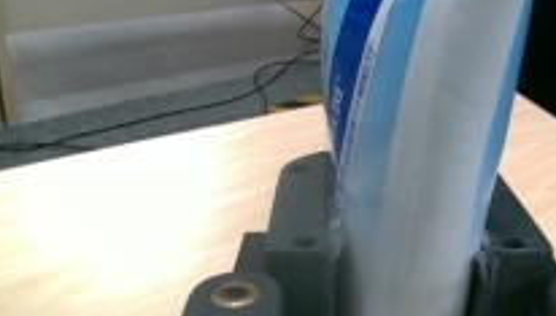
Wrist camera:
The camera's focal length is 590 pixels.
<question>Which is closest to the camera between point <244, 22> and point <68, 266>?</question>
<answer>point <68, 266></answer>
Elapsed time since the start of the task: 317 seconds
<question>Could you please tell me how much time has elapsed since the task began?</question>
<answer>The elapsed time is 317 seconds.</answer>
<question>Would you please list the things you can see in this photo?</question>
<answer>I can see a blue and white tube-like package, dark gripper parts, a light wooden table, some black cables and a grey floor.</answer>
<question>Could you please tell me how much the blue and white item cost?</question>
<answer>Sorry, I can't tell from the photo.</answer>
<question>Please tell me the depth of the tube @ <419, 112> as seen from the camera. In mm, please. Number only.</question>
<answer>71</answer>
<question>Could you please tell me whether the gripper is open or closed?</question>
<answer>The gripper appears to be closed around an object, with its jaws held apart by it.</answer>
